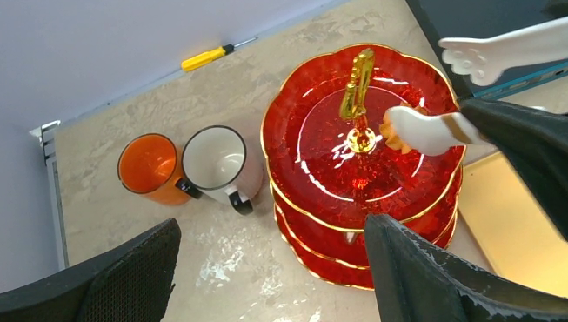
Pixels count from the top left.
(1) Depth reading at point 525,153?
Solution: 6.1 inches
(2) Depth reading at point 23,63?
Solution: 22.8 inches
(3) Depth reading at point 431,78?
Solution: 11.6 inches
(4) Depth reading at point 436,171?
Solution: 10.8 inches
